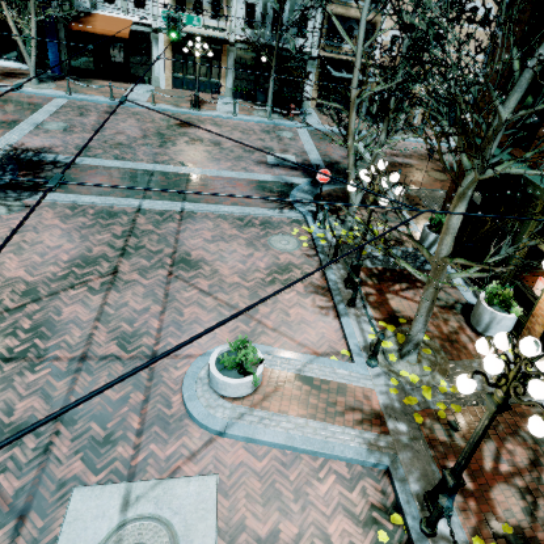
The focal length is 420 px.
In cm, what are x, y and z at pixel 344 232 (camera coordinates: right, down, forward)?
(250, -135, 1397)

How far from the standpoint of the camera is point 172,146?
62.2 ft

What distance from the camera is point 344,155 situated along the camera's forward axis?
21045 mm

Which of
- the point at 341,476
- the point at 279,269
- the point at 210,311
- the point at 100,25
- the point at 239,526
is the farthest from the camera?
the point at 100,25

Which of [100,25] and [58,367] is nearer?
[58,367]

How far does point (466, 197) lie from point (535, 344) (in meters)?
3.21

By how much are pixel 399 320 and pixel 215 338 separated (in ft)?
15.0

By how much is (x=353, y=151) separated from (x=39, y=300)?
29.5 feet

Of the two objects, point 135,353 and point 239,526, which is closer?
point 239,526

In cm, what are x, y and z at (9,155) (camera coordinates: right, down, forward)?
(-919, -423, 1611)

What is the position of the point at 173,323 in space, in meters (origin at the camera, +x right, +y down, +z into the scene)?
(-2.14, 1.12, 9.93)

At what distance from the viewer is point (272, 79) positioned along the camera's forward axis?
77.4ft

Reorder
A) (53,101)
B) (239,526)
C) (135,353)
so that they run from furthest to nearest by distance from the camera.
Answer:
(53,101) → (135,353) → (239,526)

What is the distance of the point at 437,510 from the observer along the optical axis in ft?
20.2

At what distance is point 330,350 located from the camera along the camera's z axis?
965 centimetres

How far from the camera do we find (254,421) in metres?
7.86

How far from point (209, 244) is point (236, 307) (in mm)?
2928

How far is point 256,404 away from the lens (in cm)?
819

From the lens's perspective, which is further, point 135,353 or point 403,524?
point 135,353

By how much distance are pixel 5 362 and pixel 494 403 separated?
8.52 metres

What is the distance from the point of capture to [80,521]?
654cm

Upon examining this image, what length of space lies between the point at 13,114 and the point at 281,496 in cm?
1988

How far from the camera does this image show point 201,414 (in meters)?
7.88
